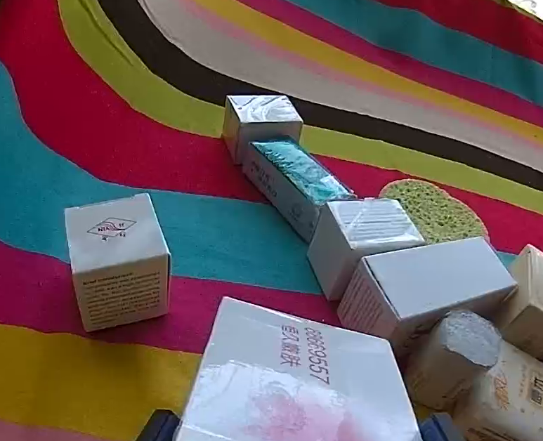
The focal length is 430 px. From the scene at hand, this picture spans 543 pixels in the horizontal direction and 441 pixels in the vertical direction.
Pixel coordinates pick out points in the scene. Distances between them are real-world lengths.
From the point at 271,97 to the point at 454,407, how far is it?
0.754ft

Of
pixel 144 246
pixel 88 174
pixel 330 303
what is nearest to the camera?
pixel 144 246

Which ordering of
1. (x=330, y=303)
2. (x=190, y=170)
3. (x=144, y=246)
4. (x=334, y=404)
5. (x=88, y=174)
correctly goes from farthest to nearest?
(x=190, y=170) > (x=88, y=174) > (x=330, y=303) > (x=144, y=246) > (x=334, y=404)

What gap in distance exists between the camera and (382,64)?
19.25 inches

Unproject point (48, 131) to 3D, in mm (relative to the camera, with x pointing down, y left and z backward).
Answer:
(-57, 130, -229)

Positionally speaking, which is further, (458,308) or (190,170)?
(190,170)

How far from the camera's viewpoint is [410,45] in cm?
50.6

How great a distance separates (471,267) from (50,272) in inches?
8.32

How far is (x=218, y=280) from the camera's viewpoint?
217mm

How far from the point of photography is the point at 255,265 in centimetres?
22.9

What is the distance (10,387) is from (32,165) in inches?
4.84

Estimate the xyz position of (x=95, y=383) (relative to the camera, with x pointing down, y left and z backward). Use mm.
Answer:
(66, 76, -164)

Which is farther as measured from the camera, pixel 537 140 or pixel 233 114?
pixel 537 140

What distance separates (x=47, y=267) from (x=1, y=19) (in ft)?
0.45

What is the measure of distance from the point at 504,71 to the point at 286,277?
1.616 ft

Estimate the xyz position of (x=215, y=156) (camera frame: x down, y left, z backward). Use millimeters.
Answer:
(-44, 38, -293)

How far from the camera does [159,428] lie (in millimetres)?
93

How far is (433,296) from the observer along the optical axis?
7.03 inches

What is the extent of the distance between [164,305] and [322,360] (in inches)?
3.59

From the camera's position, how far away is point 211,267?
22.2 centimetres

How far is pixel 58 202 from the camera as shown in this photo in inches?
8.83

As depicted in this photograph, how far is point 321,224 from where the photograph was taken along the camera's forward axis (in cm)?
21.8

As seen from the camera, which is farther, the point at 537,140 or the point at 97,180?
the point at 537,140
